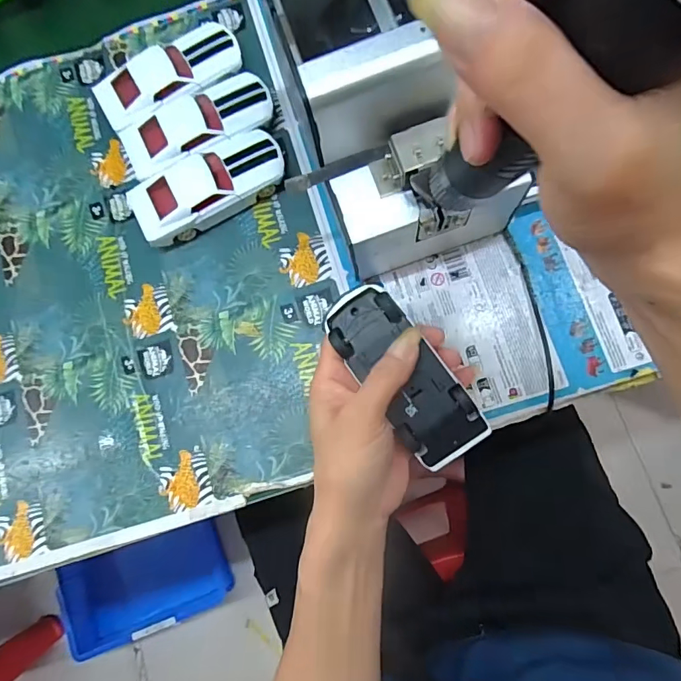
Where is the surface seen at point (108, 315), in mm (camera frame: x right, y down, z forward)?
(-200, -22, 386)

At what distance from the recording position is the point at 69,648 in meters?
1.019

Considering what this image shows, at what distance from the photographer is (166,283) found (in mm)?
385

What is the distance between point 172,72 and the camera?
0.382 metres

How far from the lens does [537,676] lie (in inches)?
14.51

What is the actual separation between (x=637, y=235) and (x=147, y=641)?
128.3cm

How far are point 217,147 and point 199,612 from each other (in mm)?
1021

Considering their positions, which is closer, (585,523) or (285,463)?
(285,463)

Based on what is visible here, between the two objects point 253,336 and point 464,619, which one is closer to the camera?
point 253,336

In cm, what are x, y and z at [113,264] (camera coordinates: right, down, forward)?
(-19.8, -6.7, 39.2)

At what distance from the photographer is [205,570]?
1.042 meters

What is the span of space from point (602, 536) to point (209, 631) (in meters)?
0.945

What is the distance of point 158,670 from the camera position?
3.403 ft

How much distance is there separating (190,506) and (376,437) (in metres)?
0.179

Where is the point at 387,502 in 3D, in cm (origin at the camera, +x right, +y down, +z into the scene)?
(3.1, 10.7, 29.4)

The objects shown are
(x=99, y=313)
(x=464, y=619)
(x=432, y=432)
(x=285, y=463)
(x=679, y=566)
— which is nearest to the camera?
(x=432, y=432)

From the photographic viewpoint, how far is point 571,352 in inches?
13.59

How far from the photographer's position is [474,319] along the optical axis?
1.165 ft

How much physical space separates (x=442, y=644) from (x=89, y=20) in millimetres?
756

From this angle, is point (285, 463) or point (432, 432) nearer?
point (432, 432)

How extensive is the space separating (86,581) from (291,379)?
1039mm

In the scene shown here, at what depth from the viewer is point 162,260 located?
0.388 metres

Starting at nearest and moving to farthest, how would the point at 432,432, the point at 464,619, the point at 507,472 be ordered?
1. the point at 432,432
2. the point at 464,619
3. the point at 507,472
